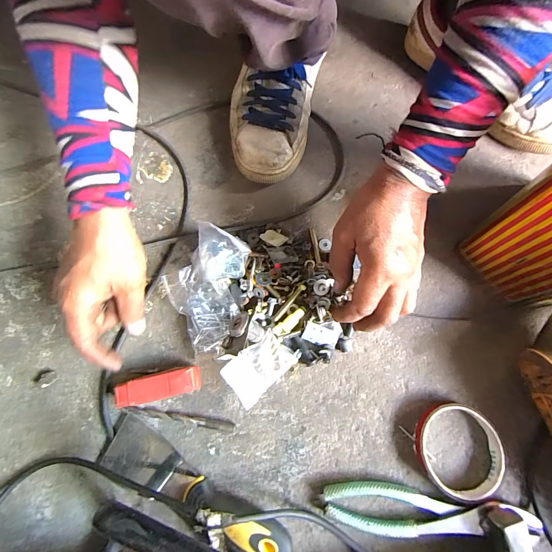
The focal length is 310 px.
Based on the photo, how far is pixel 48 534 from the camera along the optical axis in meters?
0.33

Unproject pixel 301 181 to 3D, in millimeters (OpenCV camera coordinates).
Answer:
(36, -130, 419)

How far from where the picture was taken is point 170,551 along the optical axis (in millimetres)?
218

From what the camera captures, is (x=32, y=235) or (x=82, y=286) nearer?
(x=82, y=286)

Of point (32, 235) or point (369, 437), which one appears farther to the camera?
point (32, 235)

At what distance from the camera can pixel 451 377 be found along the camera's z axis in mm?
341

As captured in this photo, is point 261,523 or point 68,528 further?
point 68,528

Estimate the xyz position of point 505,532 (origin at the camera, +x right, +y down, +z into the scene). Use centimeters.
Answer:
(20.2, 22.5, 27.0)

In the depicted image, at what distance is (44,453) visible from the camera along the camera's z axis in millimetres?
352

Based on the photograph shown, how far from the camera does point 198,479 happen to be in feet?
1.05

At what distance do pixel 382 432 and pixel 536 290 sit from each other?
0.21 meters

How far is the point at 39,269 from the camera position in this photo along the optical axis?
407 millimetres

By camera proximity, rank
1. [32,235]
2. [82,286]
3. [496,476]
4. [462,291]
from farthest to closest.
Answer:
[32,235] > [462,291] > [496,476] > [82,286]

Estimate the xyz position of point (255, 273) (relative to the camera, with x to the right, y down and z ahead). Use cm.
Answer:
(-2.5, -0.4, 37.2)

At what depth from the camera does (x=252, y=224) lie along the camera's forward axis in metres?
0.40

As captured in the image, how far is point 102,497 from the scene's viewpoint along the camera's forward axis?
1.095 ft

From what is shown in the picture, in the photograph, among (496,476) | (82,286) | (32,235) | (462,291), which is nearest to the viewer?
(82,286)

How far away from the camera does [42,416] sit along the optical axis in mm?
360

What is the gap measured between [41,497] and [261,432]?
240 mm

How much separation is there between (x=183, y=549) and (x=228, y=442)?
0.12 metres

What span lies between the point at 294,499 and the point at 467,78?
0.40 metres

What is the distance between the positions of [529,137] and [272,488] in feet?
1.72

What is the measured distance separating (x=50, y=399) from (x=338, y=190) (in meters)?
0.43
